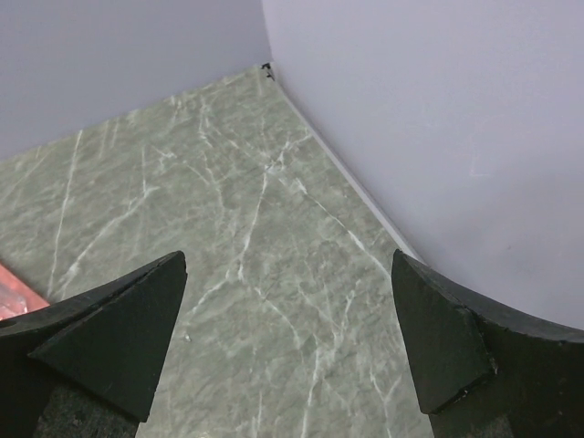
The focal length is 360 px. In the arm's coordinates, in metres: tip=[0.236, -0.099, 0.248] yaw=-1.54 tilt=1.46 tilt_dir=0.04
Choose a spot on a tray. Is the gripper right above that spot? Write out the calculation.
Tray: pixel (11, 298)
Going straight down, the gripper lands at: (322, 373)
Gap right in the picture ~ -0.372 m
Gap up in the picture ~ 0.085 m
Picture right, in the arm's axes = (cos(yaw), sin(yaw)) = (cos(-1.54), sin(-1.54)) = (0.031, -1.000)
Picture up, in the arm's axes = (-sin(yaw), cos(yaw)) = (1.000, 0.031)
Move = gap right * picture right + gap up * picture up = -0.372 * (0.031, -1.000) + 0.085 * (1.000, 0.031) = (0.073, 0.375) m
Goal = tip + move = (0.236, -0.099) + (0.073, 0.375) = (0.309, 0.276) m
Length of the move = sqrt(0.073**2 + 0.375**2) = 0.382 m
Lined up (within 0.02 m)? 0.382 >= 0.02, so no
